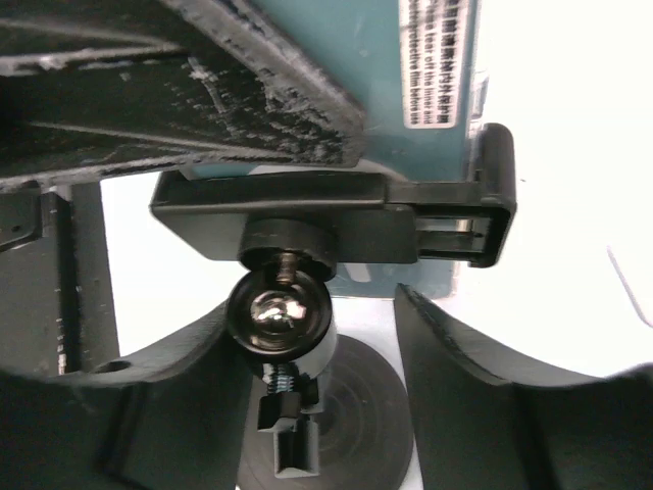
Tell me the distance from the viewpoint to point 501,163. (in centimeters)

8.9

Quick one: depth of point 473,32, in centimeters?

6.3

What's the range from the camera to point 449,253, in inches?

4.2

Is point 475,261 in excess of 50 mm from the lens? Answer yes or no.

yes

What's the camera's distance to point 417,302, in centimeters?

12.1

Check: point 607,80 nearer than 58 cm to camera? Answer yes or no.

yes

